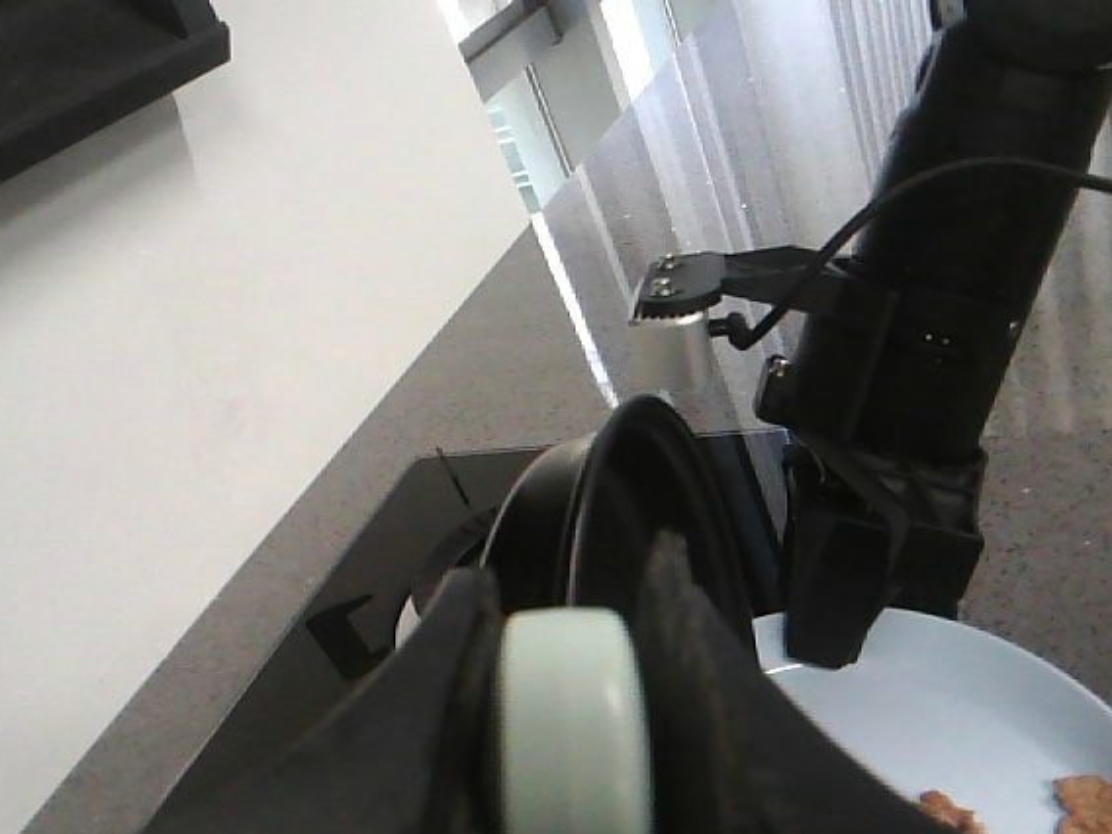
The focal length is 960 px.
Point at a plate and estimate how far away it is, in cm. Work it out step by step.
Location: (944, 705)
Endpoints: (965, 804), (1052, 668)
Span in pixels = √((1052 - 965)² + (804 - 668)²) = 161 px
Physical span ≈ 5.7 cm
Depth = focal length · physical span / span in pixels = 960 · 5.7 / 161 = 34.0 cm
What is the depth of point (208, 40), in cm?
64.1
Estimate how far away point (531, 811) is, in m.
0.09
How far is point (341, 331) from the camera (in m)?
0.84
